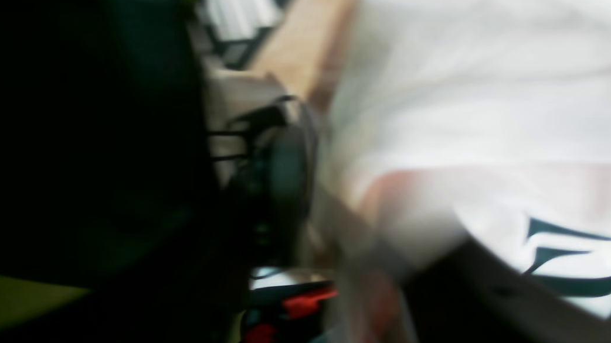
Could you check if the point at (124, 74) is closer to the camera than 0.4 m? Yes
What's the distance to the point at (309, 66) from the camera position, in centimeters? 12.5
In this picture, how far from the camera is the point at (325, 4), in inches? 4.7
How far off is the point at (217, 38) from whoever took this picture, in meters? 0.135
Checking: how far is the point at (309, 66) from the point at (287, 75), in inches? 0.4
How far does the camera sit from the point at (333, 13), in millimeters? 119
